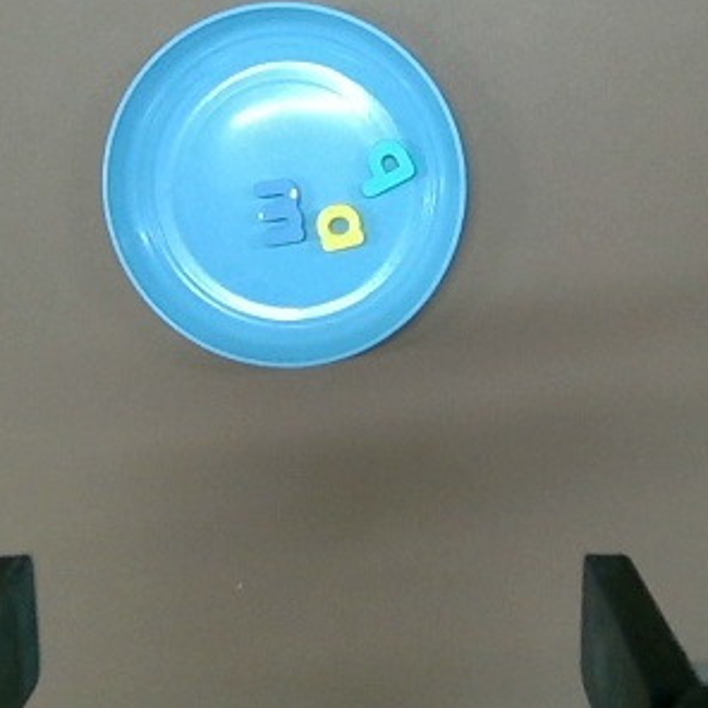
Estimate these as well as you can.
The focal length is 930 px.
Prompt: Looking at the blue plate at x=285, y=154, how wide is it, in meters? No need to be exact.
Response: 0.20

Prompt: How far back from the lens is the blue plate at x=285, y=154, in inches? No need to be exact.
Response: 20

